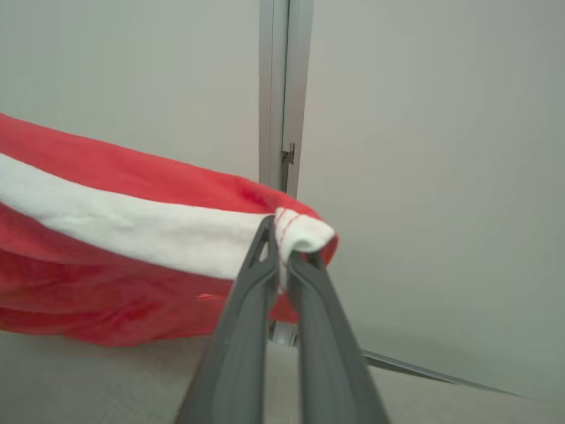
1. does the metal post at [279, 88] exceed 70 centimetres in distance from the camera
No
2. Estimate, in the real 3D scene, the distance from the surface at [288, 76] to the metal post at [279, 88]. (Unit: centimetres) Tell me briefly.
The 3D distance between the surface at [288, 76] and the metal post at [279, 88] comes to 2 centimetres.
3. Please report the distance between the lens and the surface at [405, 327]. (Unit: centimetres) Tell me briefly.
In camera coordinates, the surface at [405, 327] has a depth of 54 centimetres.
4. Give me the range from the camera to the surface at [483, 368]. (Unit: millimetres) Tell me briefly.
The range from the camera to the surface at [483, 368] is 536 millimetres.
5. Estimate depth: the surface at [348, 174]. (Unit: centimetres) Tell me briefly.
Measured from the camera, the surface at [348, 174] is 44 centimetres away.
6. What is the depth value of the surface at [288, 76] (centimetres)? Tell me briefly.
Along the camera's viewing axis, the surface at [288, 76] is 41 centimetres out.
